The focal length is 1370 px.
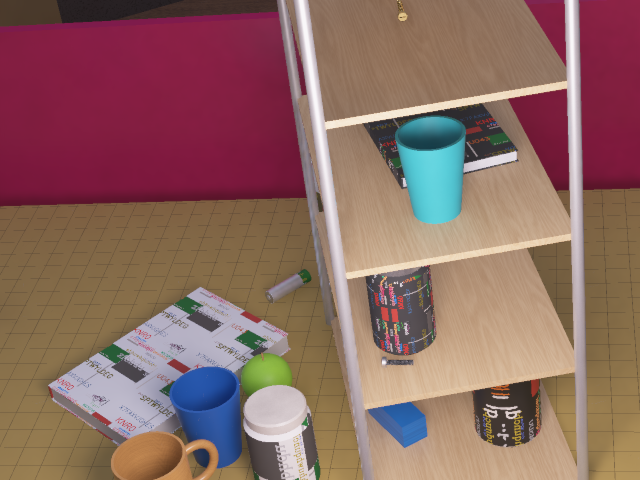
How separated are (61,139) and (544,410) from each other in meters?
0.925

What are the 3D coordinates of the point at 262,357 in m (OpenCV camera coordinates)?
(-0.067, 0.137, 1.603)

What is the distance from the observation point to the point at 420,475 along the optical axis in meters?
1.486

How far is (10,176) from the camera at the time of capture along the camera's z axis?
7.091ft

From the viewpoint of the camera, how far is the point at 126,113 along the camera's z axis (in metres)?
2.064

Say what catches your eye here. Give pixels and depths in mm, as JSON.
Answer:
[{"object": "jar", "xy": [280, 435], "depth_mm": 1439}]

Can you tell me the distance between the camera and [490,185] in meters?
1.357

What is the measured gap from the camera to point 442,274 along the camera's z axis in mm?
1516

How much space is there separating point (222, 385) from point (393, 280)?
0.299 m

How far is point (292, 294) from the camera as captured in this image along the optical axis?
5.921 ft

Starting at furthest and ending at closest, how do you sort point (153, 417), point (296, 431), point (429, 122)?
point (153, 417) > point (296, 431) > point (429, 122)

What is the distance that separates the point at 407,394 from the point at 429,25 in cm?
36.0

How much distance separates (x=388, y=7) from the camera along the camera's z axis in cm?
135.3

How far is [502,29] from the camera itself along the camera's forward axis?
128.1 cm

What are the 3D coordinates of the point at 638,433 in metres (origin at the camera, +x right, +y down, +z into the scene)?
(0.350, 0.213, 1.508)

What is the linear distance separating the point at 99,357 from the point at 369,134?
0.478 meters

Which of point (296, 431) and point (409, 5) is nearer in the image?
point (409, 5)

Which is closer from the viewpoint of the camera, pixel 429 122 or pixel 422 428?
pixel 429 122
